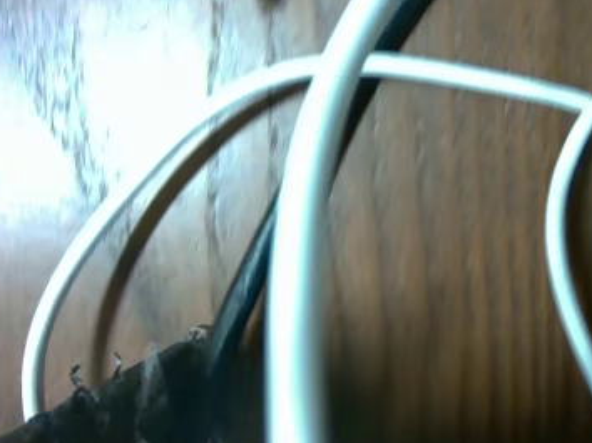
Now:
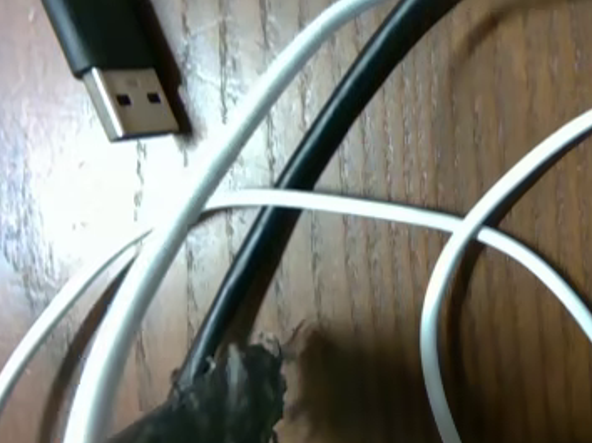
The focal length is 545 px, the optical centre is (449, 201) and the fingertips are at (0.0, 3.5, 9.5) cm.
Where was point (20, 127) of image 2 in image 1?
out of view
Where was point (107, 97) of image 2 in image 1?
out of view
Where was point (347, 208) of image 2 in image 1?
[460, 78]
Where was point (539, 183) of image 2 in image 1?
out of view
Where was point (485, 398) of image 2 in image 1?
out of view
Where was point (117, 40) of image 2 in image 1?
out of view
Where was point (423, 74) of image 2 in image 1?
out of view
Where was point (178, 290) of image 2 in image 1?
[259, 172]
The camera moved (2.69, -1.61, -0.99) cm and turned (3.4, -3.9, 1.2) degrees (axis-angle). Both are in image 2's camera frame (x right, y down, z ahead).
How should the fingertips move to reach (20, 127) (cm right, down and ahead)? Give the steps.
Match in image 1: out of view, so can't triangulate
Depth: about 10.7 cm
Right of the camera: about -8.6 cm
Down from the camera: about -1.5 cm
Offset = (right, down, depth) - fingertips = (-8.6, -1.5, 10.7) - (0.0, 3.5, 9.5) = (-8.6, -5.0, 1.2) cm
If I closed now, would that point be between the fingertips? no
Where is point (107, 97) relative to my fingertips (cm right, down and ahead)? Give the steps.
Match in image 1: out of view, so can't triangulate
Depth: about 9.2 cm
Right of the camera = (x - centre x) * depth / focal length = (107 - 449) * 9.2 / 545 = -5.8 cm
Down from the camera = (y - centre y) * depth / focal length = (97 - 201) * 9.2 / 545 = -1.8 cm
Offset = (right, down, depth) - fingertips = (-5.8, -1.8, 9.2) - (0.0, 3.5, 9.5) = (-5.8, -5.3, -0.3) cm
If I closed now, would that point be between the fingertips? no
